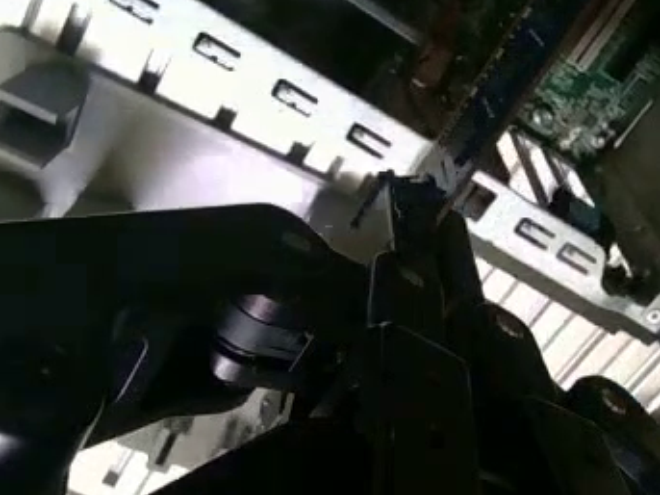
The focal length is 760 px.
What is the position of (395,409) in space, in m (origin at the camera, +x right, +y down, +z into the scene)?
(0.007, 0.018, 0.082)

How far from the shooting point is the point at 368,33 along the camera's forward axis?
21.0cm

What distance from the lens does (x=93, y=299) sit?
0.084 metres

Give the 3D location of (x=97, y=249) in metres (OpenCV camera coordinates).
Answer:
(-0.027, 0.000, 0.091)

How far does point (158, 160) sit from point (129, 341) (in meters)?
0.308

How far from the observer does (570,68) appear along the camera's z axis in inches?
13.40

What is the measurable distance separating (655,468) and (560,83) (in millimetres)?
275

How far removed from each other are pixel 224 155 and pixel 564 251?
21.4 cm

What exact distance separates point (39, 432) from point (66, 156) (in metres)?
0.344

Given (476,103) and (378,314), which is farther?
(476,103)

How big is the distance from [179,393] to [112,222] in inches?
0.93

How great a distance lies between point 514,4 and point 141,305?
0.952 feet

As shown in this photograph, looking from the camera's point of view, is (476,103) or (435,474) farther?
(476,103)

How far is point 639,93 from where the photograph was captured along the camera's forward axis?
1.132ft

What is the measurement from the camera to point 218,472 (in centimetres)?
7.5

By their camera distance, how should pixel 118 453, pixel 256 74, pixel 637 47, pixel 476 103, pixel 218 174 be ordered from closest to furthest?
pixel 476 103
pixel 256 74
pixel 637 47
pixel 218 174
pixel 118 453

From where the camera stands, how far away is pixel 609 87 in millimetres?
345

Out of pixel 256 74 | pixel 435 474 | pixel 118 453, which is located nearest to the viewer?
pixel 435 474

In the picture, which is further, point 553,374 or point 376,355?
point 553,374

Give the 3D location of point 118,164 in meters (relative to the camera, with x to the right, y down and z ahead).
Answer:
(-0.105, -0.041, 0.389)

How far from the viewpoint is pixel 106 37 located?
36.7cm

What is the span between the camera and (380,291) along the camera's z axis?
115 millimetres

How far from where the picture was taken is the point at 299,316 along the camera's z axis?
105mm
